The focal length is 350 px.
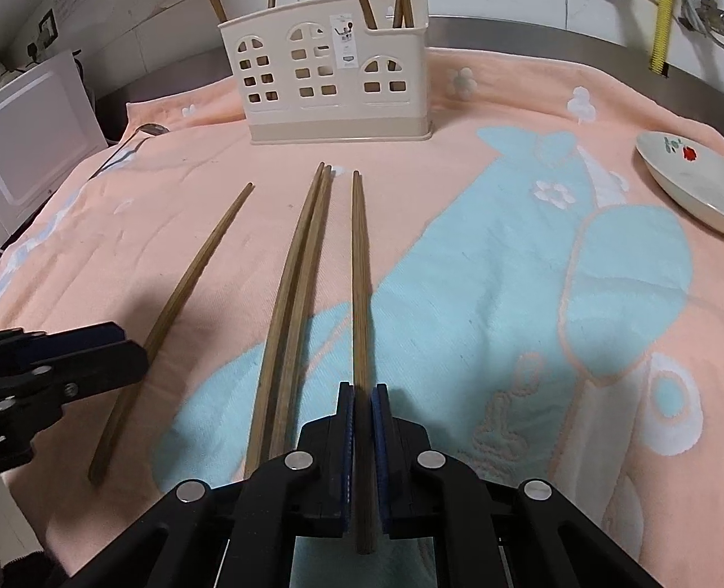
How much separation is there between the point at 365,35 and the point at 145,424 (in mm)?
307

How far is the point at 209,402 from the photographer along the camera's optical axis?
136mm

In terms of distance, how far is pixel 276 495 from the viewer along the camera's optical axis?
0.212 feet

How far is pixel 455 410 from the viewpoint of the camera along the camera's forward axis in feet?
0.40

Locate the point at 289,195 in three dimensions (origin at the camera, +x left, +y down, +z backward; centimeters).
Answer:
(5.3, -7.3, -24.7)

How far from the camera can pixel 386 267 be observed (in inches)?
7.13

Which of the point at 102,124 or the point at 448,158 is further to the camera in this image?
the point at 102,124

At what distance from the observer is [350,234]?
0.672 ft

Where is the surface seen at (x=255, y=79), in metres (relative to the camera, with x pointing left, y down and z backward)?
(0.102, -0.211, -0.280)

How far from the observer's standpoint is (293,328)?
0.15 meters

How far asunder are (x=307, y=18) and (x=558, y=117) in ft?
0.94

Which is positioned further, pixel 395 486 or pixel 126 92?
pixel 126 92

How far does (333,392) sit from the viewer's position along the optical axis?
0.441 feet

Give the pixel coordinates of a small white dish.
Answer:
[709, 195]

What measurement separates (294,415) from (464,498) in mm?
81

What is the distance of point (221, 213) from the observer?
9.57 inches

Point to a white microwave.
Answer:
(21, 144)

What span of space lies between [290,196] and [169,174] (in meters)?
0.18

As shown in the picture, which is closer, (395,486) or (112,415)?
(395,486)
